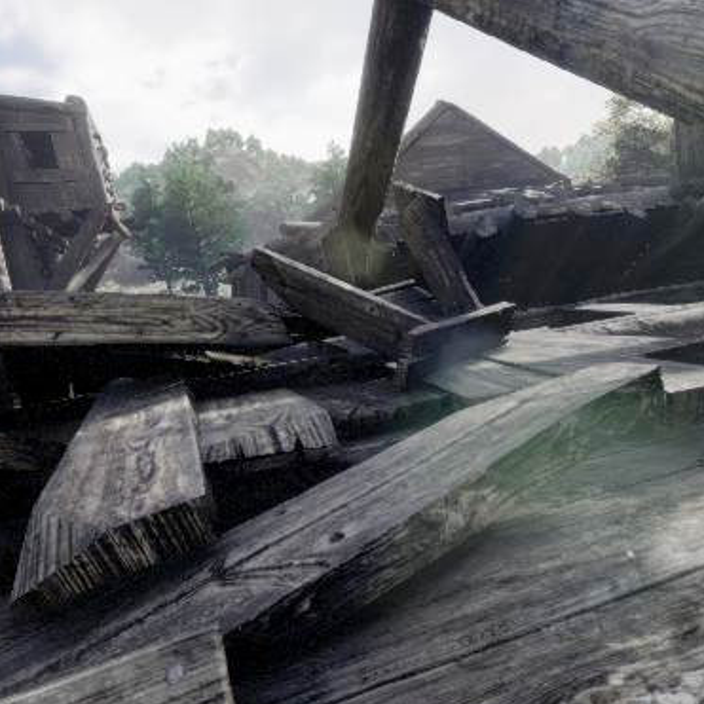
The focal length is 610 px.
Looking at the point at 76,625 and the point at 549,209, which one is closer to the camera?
the point at 76,625

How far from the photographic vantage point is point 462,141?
752 inches

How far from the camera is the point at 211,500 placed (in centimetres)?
142

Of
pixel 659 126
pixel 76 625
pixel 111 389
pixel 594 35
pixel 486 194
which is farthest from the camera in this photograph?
pixel 659 126

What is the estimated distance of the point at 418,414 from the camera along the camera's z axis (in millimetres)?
2093

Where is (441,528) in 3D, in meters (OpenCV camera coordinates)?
(0.18, 0.34, 1.21)

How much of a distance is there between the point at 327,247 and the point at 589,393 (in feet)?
13.2

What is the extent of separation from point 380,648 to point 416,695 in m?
0.14

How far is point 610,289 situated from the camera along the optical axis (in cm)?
922

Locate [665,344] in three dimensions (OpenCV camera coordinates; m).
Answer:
(1.29, -0.04, 2.39)

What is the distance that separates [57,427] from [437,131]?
18257mm

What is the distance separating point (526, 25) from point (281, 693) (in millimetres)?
2753

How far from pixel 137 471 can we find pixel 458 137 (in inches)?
763

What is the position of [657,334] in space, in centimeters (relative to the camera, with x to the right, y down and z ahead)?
(225, -13, 427)

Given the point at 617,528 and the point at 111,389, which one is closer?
the point at 617,528

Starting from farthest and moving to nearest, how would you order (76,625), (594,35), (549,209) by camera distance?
(549,209), (594,35), (76,625)

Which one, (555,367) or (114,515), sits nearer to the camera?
(114,515)

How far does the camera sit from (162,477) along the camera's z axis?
1485 mm

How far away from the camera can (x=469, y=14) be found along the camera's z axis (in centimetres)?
317

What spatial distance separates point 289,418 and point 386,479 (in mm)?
558

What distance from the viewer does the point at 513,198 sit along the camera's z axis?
16.8m

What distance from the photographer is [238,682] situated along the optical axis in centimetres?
106

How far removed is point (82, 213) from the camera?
16.9 m
